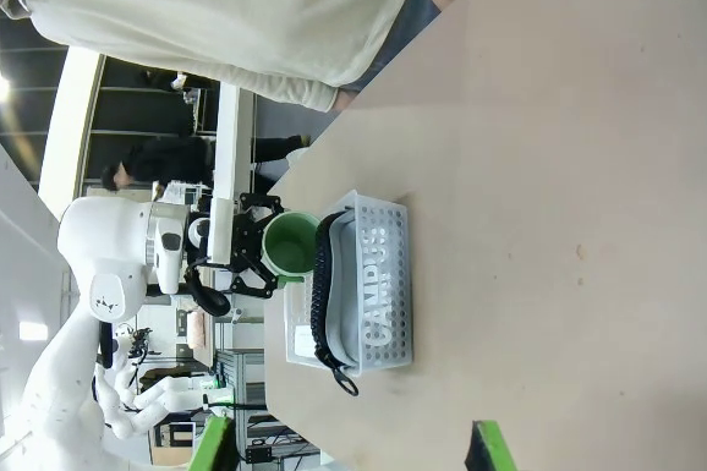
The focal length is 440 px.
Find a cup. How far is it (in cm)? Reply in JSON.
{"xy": [289, 236], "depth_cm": 60.9}
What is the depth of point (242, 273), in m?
0.628
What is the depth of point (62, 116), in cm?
410.9
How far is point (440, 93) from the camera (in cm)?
45.6
